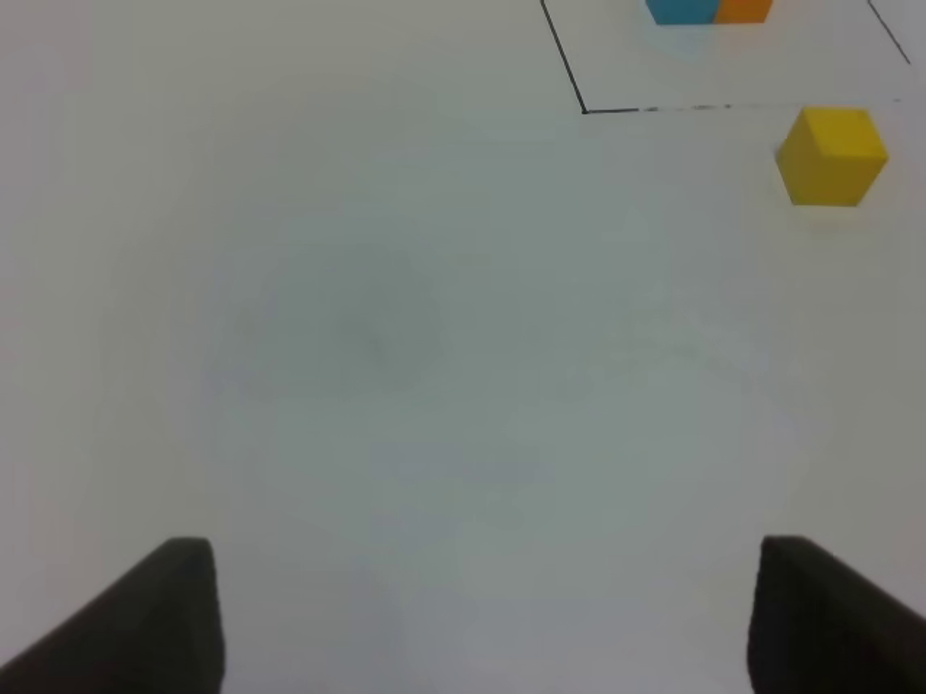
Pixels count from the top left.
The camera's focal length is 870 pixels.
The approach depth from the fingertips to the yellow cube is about 377 millimeters.
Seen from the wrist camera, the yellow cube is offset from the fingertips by 193 millimeters to the right.
